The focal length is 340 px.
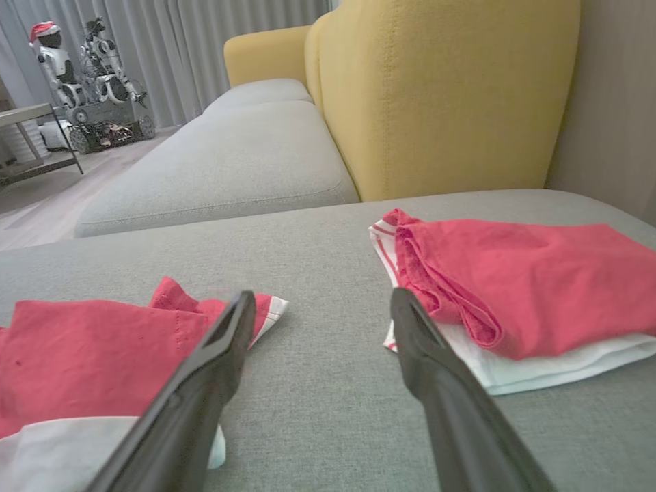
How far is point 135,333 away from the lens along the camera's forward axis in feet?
0.588

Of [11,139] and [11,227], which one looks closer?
[11,227]

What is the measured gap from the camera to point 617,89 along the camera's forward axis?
0.469 metres

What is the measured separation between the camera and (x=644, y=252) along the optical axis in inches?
10.11

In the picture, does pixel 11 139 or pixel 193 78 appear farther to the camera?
pixel 193 78

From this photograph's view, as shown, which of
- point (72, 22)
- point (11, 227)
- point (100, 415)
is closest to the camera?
point (100, 415)

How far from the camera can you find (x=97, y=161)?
2.557 metres

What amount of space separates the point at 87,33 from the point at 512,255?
12.500 feet

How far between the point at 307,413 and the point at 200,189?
21.33 inches

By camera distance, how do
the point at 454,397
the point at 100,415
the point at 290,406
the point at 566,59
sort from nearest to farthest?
the point at 454,397 → the point at 100,415 → the point at 290,406 → the point at 566,59

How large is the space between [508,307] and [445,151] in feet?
1.247

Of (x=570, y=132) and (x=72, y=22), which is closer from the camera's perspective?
(x=570, y=132)

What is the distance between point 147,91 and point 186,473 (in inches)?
160.06

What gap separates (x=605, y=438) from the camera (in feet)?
0.549

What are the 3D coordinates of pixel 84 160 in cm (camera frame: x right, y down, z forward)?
(-191.0, -66.9, 260.6)

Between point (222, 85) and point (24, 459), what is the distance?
3.833 metres

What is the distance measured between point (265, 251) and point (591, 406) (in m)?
0.280

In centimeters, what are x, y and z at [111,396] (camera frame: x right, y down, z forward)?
(-10.4, 7.2, 15.1)

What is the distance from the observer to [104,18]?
3055 mm

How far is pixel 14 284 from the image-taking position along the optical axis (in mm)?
342

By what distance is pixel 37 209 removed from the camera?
1.725 metres

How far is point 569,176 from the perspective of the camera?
1.844 ft

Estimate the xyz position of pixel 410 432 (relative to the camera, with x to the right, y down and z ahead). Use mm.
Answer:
(45, 102, 177)
